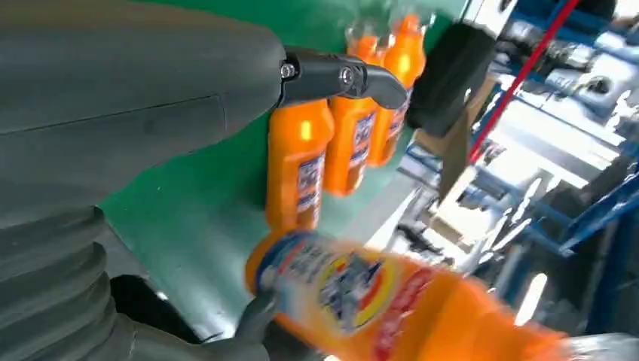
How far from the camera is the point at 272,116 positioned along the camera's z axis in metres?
0.38

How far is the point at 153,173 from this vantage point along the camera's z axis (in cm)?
29.8

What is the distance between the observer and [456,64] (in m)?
0.67
